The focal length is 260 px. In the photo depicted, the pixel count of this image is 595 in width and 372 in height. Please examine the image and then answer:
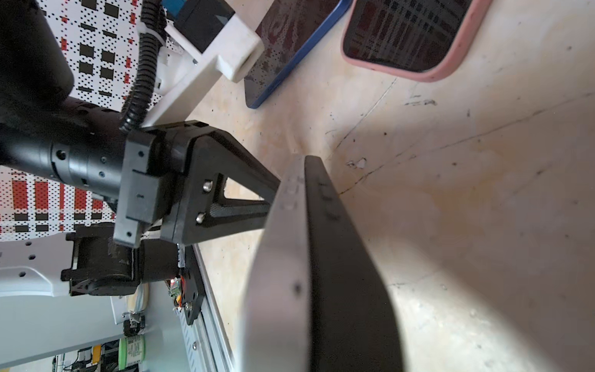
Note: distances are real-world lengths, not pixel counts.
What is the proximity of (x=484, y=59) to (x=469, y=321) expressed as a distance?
0.339 feet

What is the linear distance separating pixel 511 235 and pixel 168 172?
0.538 feet

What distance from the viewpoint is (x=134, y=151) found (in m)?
0.131

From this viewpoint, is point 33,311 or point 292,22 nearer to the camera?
point 292,22

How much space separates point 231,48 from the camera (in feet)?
0.467

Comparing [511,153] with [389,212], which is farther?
[389,212]

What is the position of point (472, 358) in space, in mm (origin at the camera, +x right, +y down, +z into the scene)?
(71, 66, 111)

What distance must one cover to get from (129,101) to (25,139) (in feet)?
0.253

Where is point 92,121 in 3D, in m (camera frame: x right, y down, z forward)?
(-0.131, -0.038, 0.157)

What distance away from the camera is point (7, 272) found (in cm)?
27.4

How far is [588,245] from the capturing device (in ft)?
0.286

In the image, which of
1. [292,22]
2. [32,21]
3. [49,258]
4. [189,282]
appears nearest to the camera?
[32,21]

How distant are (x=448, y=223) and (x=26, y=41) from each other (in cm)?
21.4

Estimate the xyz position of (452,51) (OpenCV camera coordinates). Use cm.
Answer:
(6.6, -5.4, 11.1)

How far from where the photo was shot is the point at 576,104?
0.090 m

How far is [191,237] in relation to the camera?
0.543 ft

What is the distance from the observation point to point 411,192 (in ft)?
0.438

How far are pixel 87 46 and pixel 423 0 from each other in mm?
597

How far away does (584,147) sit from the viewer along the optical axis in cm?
8.8

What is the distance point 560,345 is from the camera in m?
0.092

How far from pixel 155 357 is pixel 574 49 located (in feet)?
2.395

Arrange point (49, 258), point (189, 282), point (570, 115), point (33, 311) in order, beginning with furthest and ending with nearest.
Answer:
point (33, 311)
point (189, 282)
point (49, 258)
point (570, 115)

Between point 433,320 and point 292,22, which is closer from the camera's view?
point 433,320
